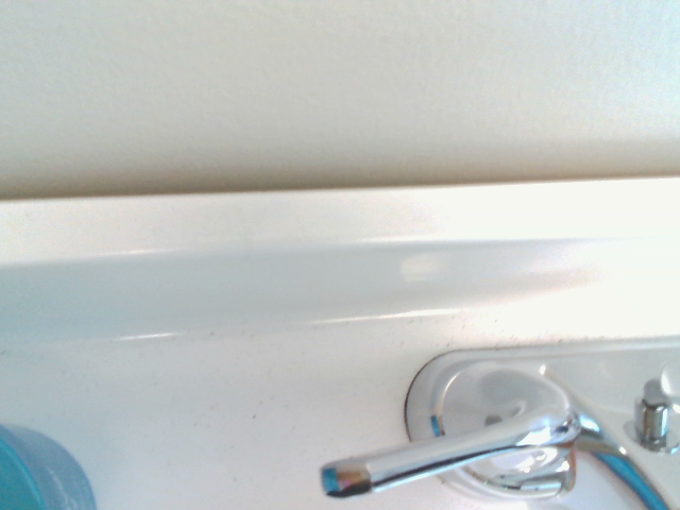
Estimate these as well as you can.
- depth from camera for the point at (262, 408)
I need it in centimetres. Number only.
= 23.6
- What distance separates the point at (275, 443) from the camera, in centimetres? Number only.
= 23.1
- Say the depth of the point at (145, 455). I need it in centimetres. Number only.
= 22.4
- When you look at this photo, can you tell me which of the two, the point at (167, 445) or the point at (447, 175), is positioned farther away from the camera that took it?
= point at (447, 175)
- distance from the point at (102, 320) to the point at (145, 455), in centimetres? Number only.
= 5.0
